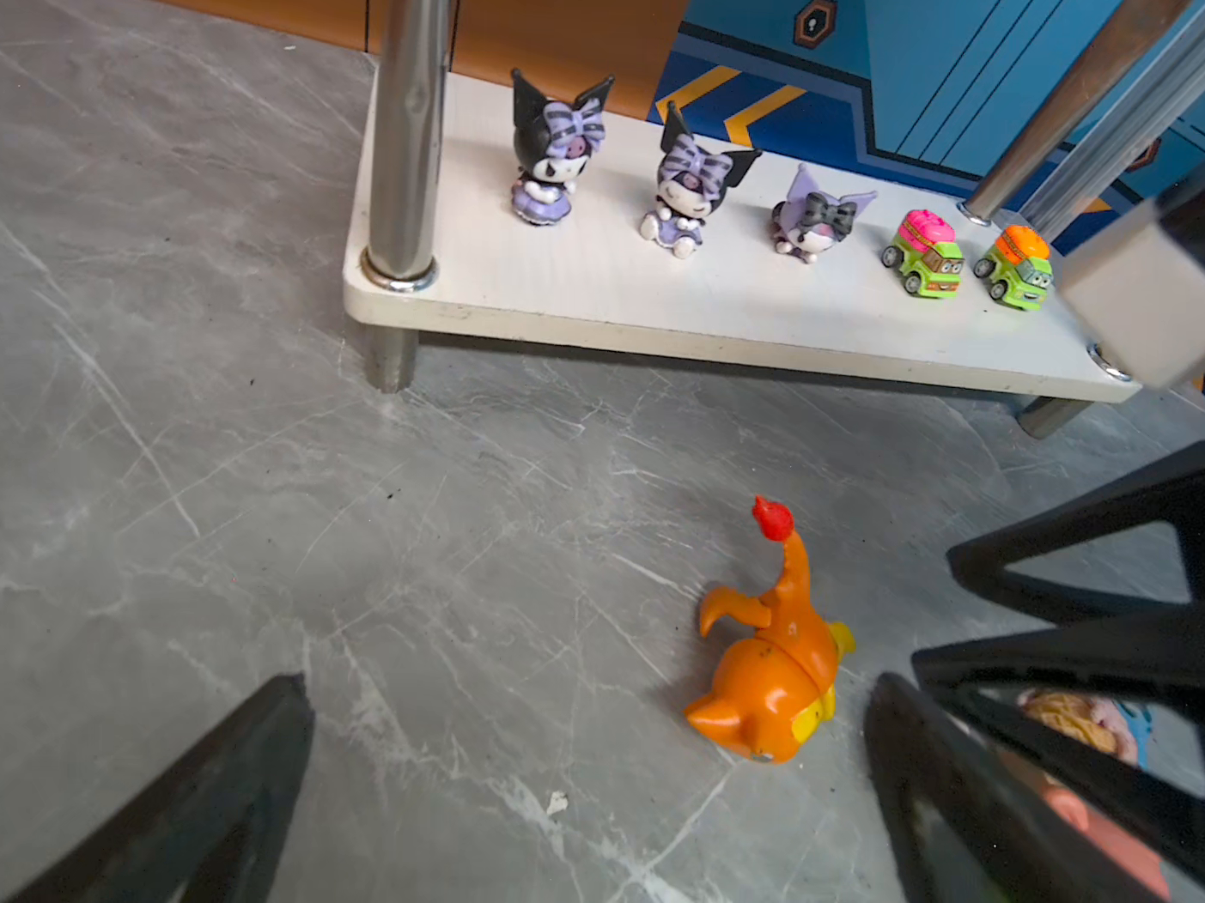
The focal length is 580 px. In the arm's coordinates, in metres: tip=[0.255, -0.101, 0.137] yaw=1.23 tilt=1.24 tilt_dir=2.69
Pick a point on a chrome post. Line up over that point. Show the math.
Chrome post: pixel (399, 264)
Where the gripper would land: (457, 835)
Offset right in the image ≈ -0.057 m
Offset up in the image ≈ 0.161 m
Image right, in the arm's axes = (cos(yaw), sin(yaw)) = (cos(1.23), sin(1.23)) = (0.334, 0.942)
Image up, in the arm's axes = (-sin(yaw), cos(yaw)) = (-0.942, 0.334)
Move = offset right × image right + offset up × image up = -0.057 × (0.334, 0.942) + 0.161 × (-0.942, 0.334) = (-0.171, 0.000) m
Goal = tip + move = (0.255, -0.101) + (-0.171, 0.000) = (0.084, -0.101) m
Length of the move = √((-0.171)² + 0.000²) = 0.171 m
Lined up before the move (within 0.02 m)? 0.171 ≥ 0.02, so no
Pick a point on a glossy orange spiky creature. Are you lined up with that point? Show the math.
Glossy orange spiky creature: pixel (772, 700)
Where the gripper would land: (457, 835)
Offset right in the image ≈ 0.102 m
Offset up in the image ≈ 0.035 m
Image right, in the arm's axes = (cos(yaw), sin(yaw)) = (cos(1.23), sin(1.23)) = (0.334, 0.942)
Image up, in the arm's axes = (-sin(yaw), cos(yaw)) = (-0.942, 0.334)
Move = offset right × image right + offset up × image up = 0.102 × (0.334, 0.942) + 0.035 × (-0.942, 0.334) = (0.001, 0.108) m
Goal = tip + move = (0.255, -0.101) + (0.001, 0.108) = (0.256, 0.007) m
Length of the move = √(0.001² + 0.108²) = 0.108 m
Lined up (within 0.02 m)? 0.108 ≥ 0.02, so no
